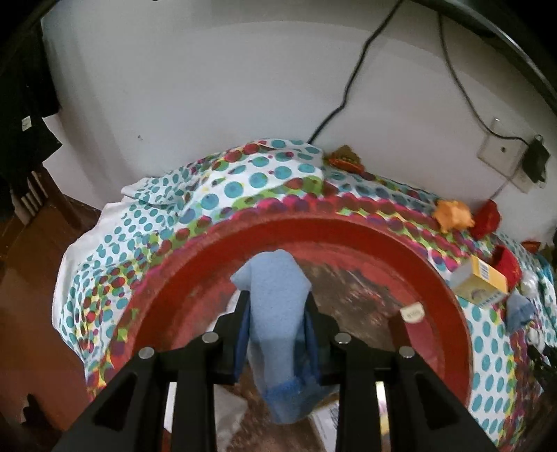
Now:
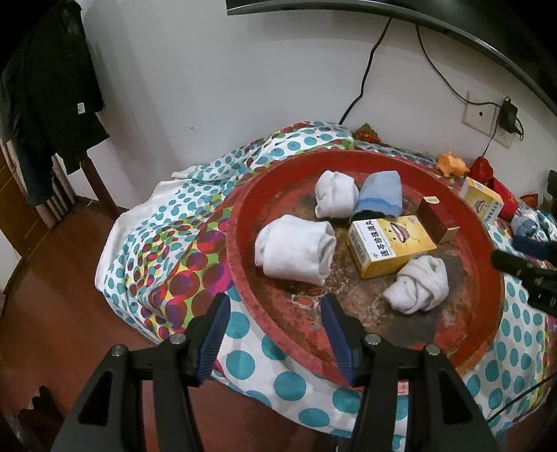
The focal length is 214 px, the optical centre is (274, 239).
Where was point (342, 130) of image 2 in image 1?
[309, 156]
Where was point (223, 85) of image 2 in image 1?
[165, 87]
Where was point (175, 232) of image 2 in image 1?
[109, 289]
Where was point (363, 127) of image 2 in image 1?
[341, 149]
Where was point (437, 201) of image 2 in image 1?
[420, 313]
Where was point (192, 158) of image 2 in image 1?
[142, 169]
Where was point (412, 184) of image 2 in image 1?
[392, 264]
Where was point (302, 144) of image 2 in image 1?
[246, 187]
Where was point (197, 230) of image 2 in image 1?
[128, 292]
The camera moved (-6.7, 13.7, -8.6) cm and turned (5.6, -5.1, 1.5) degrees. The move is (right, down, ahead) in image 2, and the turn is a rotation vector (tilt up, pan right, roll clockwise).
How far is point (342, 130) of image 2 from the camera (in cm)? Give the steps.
In image 1: (309, 156)
Lens distortion: too large to triangulate
Depth ~ 40.4 cm
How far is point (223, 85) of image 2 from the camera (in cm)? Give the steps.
In image 1: (165, 87)
Lens distortion: too large to triangulate
Depth ~ 45.1 cm
